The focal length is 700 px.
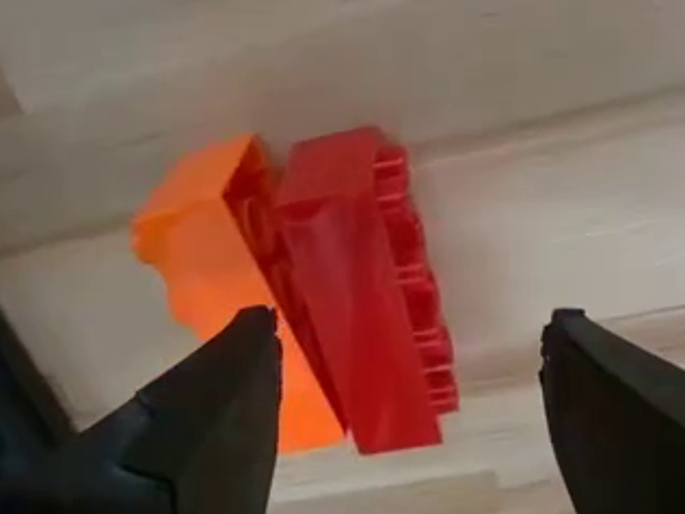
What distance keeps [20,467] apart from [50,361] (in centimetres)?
2.8

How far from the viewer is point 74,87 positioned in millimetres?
154

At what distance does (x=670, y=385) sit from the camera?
7.9 cm

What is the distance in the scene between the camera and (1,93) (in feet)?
0.513

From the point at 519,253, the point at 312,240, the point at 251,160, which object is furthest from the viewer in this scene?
the point at 519,253

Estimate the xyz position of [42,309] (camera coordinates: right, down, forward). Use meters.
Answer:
(-0.080, 0.014, 0.187)

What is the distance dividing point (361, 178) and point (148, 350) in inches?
3.73

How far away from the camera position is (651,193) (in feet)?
0.509

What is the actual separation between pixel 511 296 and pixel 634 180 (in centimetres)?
4.0

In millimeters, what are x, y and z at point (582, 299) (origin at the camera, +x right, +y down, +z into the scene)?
(59, 10, 171)

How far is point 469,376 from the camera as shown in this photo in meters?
0.187

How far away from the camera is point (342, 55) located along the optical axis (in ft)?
0.476

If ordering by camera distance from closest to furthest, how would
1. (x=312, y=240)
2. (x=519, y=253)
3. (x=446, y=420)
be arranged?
(x=312, y=240)
(x=519, y=253)
(x=446, y=420)

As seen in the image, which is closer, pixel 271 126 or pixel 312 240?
pixel 312 240

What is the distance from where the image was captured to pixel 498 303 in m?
0.174

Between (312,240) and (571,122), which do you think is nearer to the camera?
(312,240)

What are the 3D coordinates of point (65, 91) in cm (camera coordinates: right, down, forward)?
(-6.2, -3.7, 15.5)

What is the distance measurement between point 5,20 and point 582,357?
134mm

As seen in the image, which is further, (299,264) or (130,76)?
(130,76)

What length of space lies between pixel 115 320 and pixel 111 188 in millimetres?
39

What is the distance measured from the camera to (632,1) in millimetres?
135

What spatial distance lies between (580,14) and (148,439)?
11.7cm

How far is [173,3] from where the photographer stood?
143 mm
